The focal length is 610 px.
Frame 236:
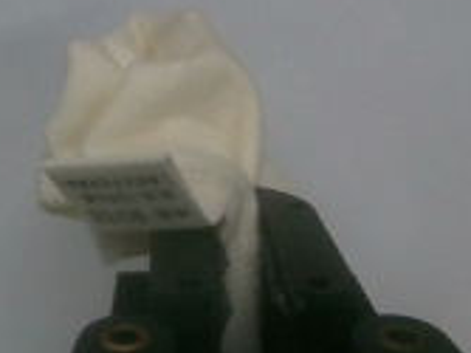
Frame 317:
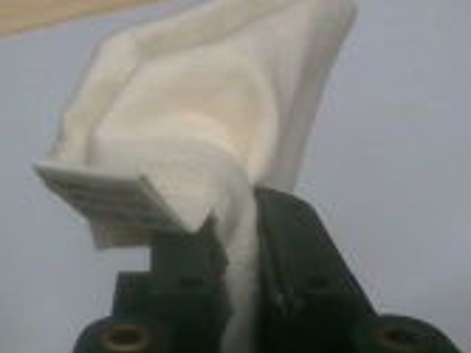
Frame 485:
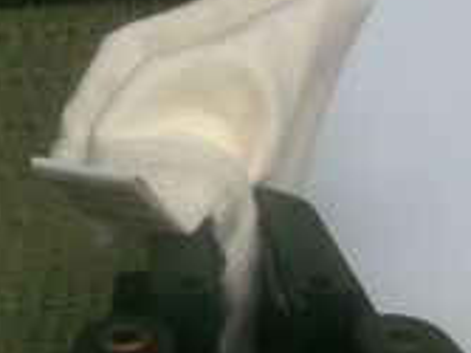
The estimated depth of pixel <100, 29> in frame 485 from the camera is 35.2 centimetres.
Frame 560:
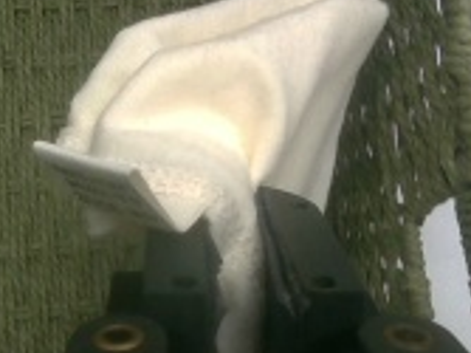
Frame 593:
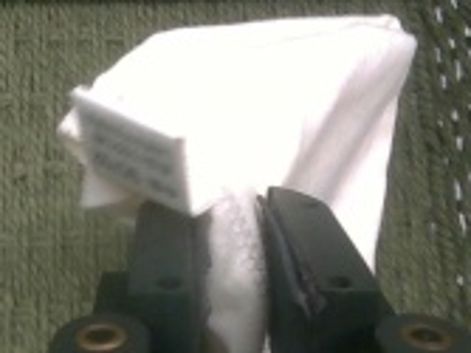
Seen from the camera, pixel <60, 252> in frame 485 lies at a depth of 31.9 centimetres.
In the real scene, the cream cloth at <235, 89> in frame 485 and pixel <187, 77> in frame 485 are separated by 1.0 centimetres, point to point.
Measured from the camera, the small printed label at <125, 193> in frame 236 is 8.9 centimetres away.
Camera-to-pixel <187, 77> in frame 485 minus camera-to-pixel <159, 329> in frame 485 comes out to 5.0 centimetres.
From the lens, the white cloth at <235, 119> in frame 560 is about 11.8 centimetres away.
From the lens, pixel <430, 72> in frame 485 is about 41.3 centimetres away.
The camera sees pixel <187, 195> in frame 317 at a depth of 9.9 centimetres.
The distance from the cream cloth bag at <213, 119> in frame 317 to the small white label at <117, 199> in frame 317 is 3.8 centimetres.
